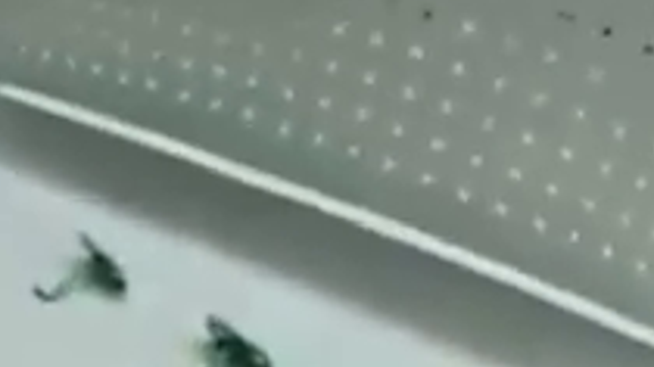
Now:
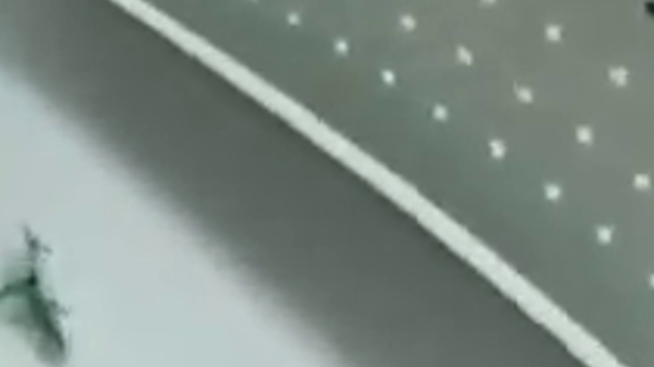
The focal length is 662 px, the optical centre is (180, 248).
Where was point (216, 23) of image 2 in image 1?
[132, 111]
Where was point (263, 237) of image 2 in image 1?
[205, 224]
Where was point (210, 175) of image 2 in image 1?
[161, 200]
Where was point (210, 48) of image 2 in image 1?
[127, 128]
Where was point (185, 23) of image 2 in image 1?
[108, 115]
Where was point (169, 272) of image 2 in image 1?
[162, 250]
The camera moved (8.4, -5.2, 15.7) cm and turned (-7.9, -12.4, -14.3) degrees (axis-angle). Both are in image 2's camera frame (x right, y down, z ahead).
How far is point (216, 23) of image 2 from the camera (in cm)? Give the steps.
In image 1: (132, 111)
Lens distortion: too large to triangulate
Depth by eye: about 30.7 cm
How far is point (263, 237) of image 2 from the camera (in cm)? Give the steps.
In image 1: (205, 224)
Lens distortion: small
With the camera's turn undone = (205, 224) rotated by (7.9, 12.4, 14.3) degrees = (369, 156)
Parallax in x = 369 - 263 = 106 px
Pixels from centre = 369 - 180 = 189 px
Depth = (focal length * move right - pixels from centre * move ahead) / parallax = (662 * 8.4 - 189 * 15.7) / 106 = (5560.8 - 2967.3) / 106 = 2593.5 / 106 = 24.5 cm
